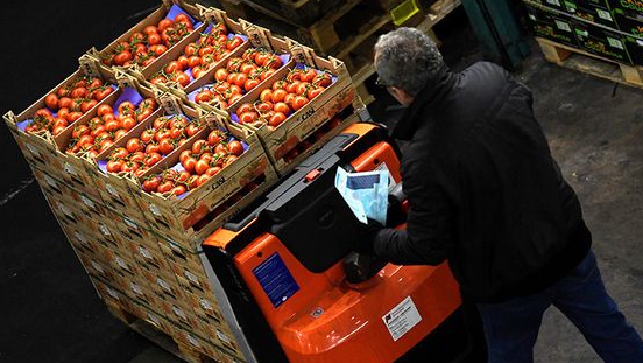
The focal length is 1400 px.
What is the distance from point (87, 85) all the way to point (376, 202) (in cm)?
297

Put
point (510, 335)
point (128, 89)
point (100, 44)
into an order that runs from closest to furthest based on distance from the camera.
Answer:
point (510, 335), point (128, 89), point (100, 44)

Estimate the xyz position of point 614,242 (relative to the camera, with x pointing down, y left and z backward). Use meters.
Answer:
(0.34, -1.67, -7.98)

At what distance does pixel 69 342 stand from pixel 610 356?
14.1 feet

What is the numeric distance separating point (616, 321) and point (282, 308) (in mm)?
1691

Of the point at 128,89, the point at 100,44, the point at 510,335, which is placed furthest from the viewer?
the point at 100,44

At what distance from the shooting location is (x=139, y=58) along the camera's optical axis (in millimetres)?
8718

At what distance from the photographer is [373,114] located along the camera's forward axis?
10226 mm

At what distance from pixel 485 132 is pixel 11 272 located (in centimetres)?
548

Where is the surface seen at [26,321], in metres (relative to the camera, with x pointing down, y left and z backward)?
(0.97, 2.05, -9.73)

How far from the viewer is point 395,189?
6565 millimetres

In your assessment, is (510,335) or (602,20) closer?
(510,335)

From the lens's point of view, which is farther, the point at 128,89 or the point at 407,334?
the point at 128,89

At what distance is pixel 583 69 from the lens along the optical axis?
31.3ft

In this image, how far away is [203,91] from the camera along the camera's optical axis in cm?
808

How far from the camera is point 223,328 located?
769cm

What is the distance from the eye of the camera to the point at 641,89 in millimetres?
9118

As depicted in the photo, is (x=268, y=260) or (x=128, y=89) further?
(x=128, y=89)

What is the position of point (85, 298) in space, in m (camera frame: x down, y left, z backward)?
(0.81, 1.63, -9.72)

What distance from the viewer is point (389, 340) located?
6.97 metres

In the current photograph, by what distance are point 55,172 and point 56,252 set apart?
1.98 meters

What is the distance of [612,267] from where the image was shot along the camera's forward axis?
7816mm

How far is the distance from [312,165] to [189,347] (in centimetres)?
189
